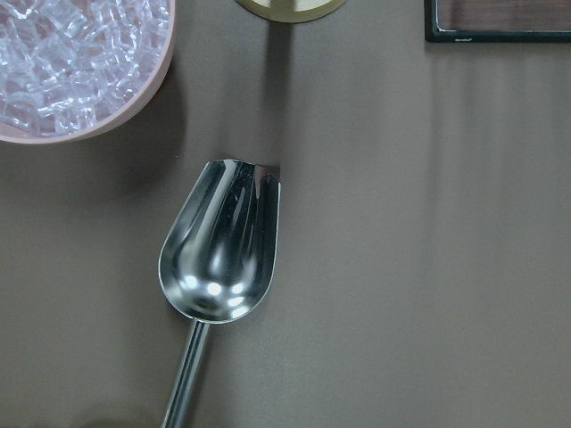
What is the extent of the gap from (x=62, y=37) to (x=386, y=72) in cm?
27.0

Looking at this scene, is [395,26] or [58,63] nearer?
[58,63]

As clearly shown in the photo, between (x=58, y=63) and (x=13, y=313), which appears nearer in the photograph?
(x=58, y=63)

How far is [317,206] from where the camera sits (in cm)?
37.6

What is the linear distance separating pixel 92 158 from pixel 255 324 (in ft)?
0.69

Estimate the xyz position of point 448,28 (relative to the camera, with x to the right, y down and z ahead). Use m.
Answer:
(0.143, -0.167, 0.374)

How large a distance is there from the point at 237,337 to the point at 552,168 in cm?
32.9

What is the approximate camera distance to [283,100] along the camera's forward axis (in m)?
0.38

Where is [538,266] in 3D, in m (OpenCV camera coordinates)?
(0.229, 0.051, 0.381)

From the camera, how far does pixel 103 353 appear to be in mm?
369

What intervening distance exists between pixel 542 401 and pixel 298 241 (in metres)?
0.27

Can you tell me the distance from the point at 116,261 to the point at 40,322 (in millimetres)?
87

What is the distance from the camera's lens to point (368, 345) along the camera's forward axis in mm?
376

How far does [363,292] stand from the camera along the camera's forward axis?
37.7 cm

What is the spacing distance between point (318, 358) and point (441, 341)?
0.11m

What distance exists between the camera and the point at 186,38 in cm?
37.3

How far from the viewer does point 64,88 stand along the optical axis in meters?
0.32

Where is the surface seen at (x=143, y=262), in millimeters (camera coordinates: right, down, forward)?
(-133, 46, 372)

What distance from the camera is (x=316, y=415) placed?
0.37 metres

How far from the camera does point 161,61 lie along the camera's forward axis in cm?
28.5

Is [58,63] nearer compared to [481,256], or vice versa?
[58,63]
